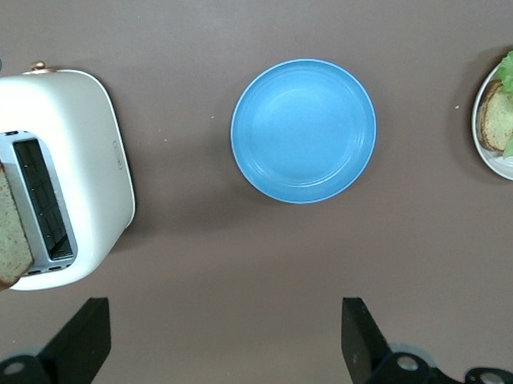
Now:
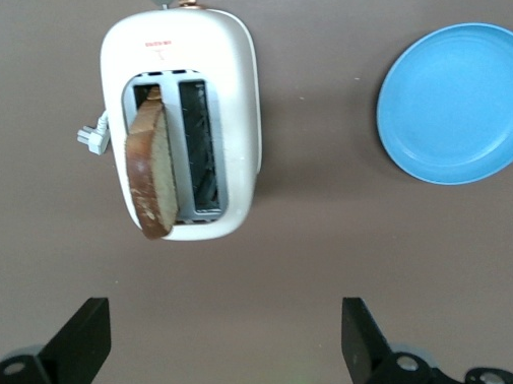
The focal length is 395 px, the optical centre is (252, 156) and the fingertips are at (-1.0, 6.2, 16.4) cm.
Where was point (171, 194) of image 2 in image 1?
[18, 246]
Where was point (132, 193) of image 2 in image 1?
out of view
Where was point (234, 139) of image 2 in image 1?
[73, 188]
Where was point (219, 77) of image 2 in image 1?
[50, 135]
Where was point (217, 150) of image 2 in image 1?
[60, 201]
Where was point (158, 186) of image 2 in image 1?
out of view
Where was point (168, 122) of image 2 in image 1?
[9, 179]
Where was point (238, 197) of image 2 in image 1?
[88, 241]
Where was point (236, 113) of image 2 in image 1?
[70, 164]
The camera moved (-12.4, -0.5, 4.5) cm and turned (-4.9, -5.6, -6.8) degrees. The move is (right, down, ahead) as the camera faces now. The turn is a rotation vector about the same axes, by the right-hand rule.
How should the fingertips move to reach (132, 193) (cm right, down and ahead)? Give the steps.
Same point in image 1: out of view, so can't triangulate
Depth by eye ≈ 30.0 cm
Right of the camera = (x − centre x) × depth / focal length = (132 − 252) × 30.0 / 395 = -9.1 cm
Down from the camera = (y − centre y) × depth / focal length = (193 − 156) × 30.0 / 395 = 2.8 cm
Offset = (right, down, depth) − fingertips = (-9.1, 2.8, 30.0) − (-1.0, 6.2, 16.4) = (-8.1, -3.4, 13.6) cm
Would closing now pinch that exact spot? no
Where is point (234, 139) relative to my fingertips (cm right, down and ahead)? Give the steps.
Same point in image 1: (73, 188)
Lens distortion: small
Corrected for the turn = (73, 188) rotated by (4.9, 5.6, 6.8) degrees = (117, 135)
Shift in x = 117 − 234 = -117 px
Pixels from centre = 117 − 252 = -135 px
Depth = (focal length × move right − pixels from centre × move ahead) / shift = (395 × (-12.4) − (-135) × 4.5) / (-117) = (-4898 − (-607.5)) / (-117) = -4290.5 / (-117) = 36.7 cm
Right of the camera = (x − centre x) × depth / focal length = (234 − 252) × 36.7 / 395 = -1.7 cm
Down from the camera = (y − centre y) × depth / focal length = (139 − 156) × 36.7 / 395 = -1.6 cm
Offset = (right, down, depth) − fingertips = (-1.7, -1.6, 36.7) − (-1.0, 6.2, 16.4) = (-0.7, -7.8, 20.3) cm
Would closing now pinch that exact spot? no
